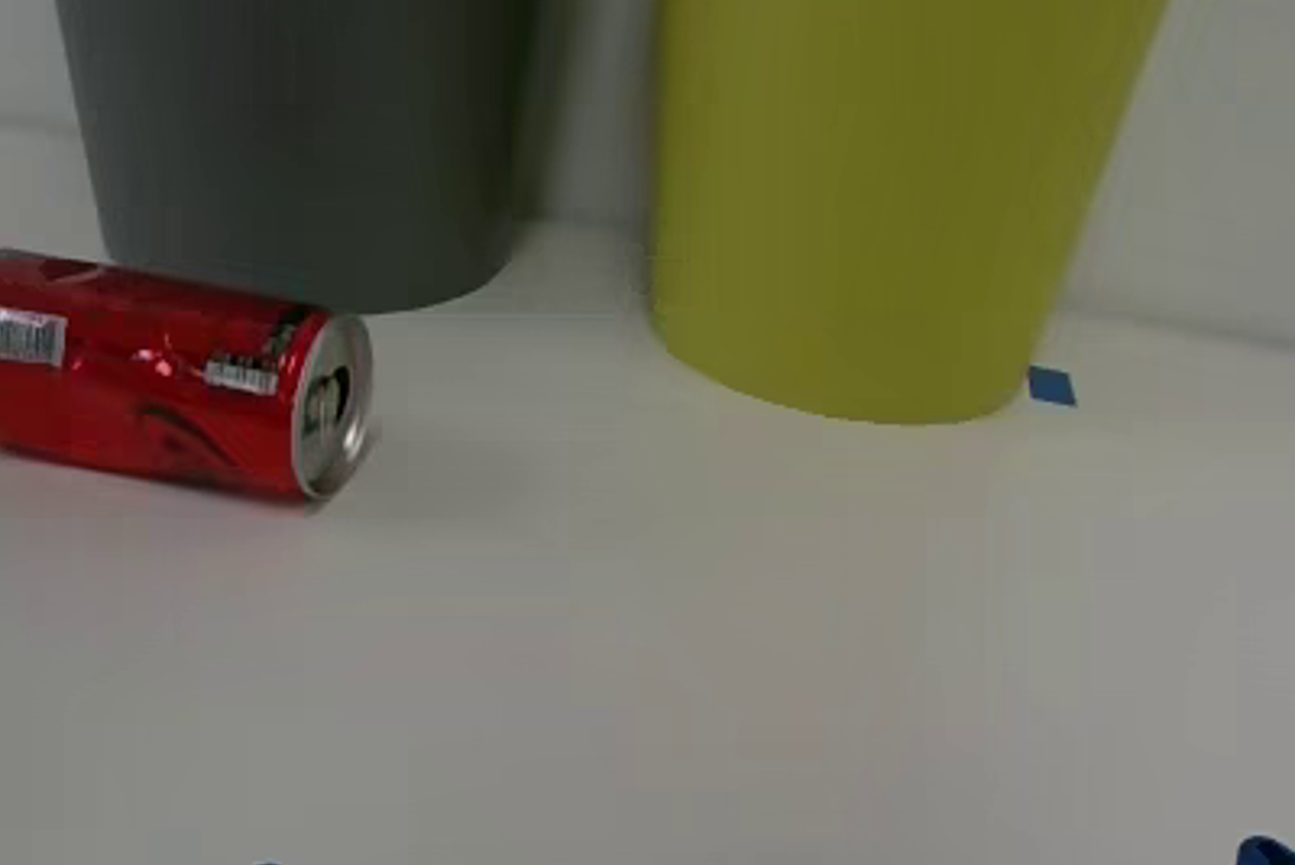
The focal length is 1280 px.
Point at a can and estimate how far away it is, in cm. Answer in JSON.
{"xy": [157, 374], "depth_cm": 32.4}
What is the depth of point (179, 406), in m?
0.33
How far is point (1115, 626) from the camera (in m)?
0.37
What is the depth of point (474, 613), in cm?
32.3
